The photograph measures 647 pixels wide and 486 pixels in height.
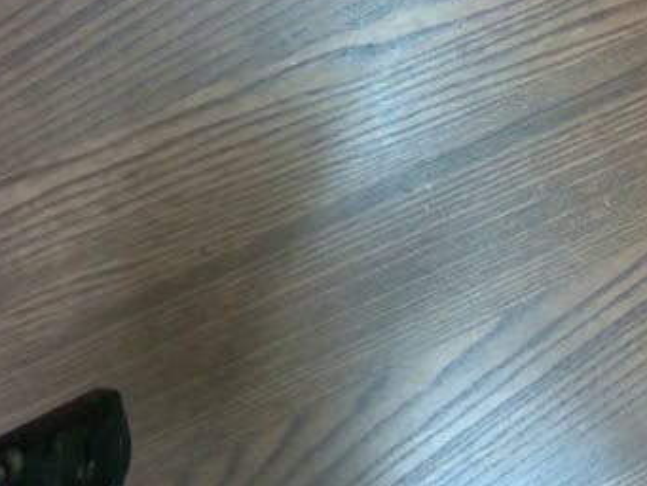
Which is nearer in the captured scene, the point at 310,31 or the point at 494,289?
the point at 310,31

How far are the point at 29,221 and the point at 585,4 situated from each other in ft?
0.939

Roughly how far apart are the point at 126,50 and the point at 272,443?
202 mm

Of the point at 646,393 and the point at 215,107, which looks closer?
the point at 215,107

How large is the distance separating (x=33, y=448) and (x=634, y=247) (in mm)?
307

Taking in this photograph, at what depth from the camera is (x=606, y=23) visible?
0.292 metres

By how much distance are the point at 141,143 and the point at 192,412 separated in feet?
0.437

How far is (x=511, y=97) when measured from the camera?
298mm

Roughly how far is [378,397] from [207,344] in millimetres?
90

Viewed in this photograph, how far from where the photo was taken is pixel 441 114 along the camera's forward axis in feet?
0.984

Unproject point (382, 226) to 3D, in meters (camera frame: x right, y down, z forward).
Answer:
(0.030, -0.008, 0.310)

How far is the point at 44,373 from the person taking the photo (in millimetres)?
321

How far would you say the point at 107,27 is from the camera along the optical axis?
0.294 meters

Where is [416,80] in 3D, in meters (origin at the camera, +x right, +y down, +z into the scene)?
(0.046, -0.080, 0.297)

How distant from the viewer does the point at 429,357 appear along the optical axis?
1.056 feet

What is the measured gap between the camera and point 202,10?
0.958ft

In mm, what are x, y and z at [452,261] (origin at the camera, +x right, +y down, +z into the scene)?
(67, 9, 313)

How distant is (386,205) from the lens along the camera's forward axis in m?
0.308

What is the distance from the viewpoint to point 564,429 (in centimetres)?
33.1

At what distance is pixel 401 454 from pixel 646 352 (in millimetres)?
147

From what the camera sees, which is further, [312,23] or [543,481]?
[543,481]
